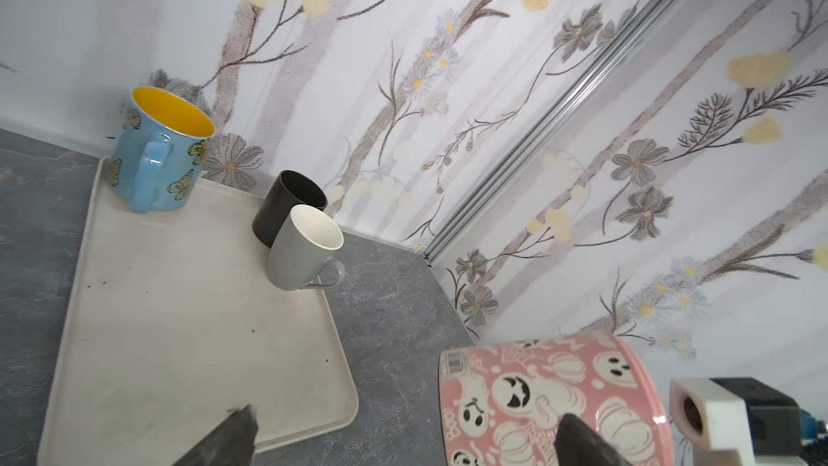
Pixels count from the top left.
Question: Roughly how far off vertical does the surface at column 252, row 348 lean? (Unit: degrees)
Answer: 90°

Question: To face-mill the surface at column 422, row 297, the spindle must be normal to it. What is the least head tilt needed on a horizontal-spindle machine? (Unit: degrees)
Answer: 90°

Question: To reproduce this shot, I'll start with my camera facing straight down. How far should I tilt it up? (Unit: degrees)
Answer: 71°

